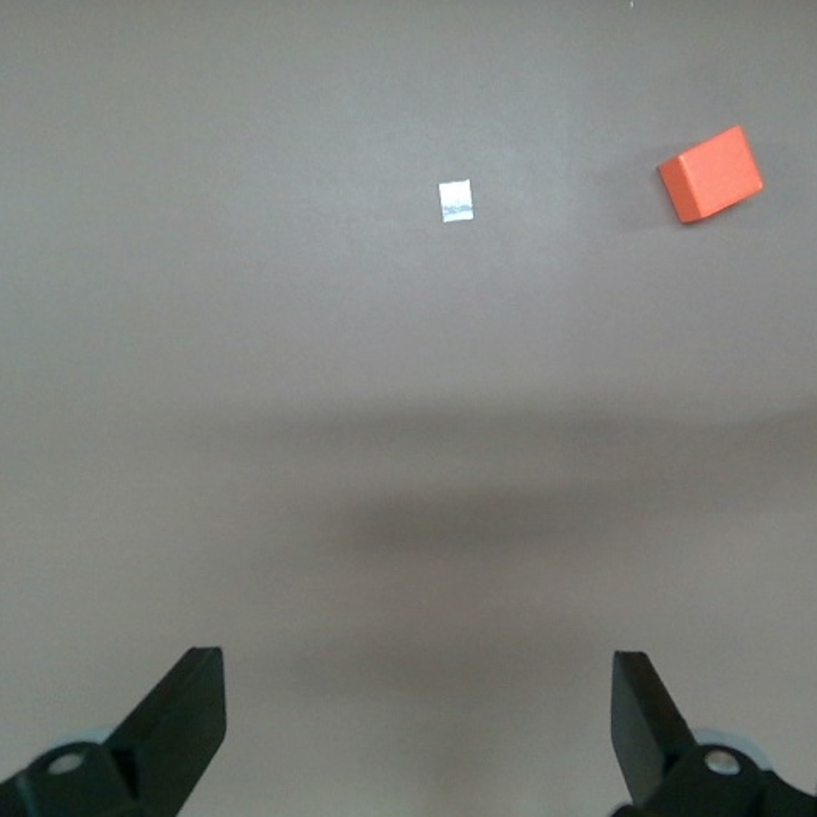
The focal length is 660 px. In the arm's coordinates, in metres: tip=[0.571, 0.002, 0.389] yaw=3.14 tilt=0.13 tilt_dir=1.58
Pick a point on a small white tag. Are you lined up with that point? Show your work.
Small white tag: at (458, 208)
Going straight down, the gripper lands at: (448, 385)
Offset right in the image ≈ 0.012 m
Offset up in the image ≈ 0.142 m
Image right, in the arm's axes = (cos(yaw), sin(yaw)) = (cos(3.14), sin(3.14)) = (-1.000, 0.002)
Image up, in the arm's axes = (-sin(yaw), cos(yaw)) = (-0.002, -1.000)
Move = offset right · image right + offset up · image up = 0.012 · (-1.000, 0.002) + 0.142 · (-0.002, -1.000) = (-0.012, -0.142) m
Target = tip + move = (0.571, 0.002) + (-0.012, -0.142) = (0.559, -0.140) m
Length of the move = √((-0.012)² + (-0.142)²) = 0.143 m
Lined up (within 0.02 m)? 0.143 ≥ 0.02, so no
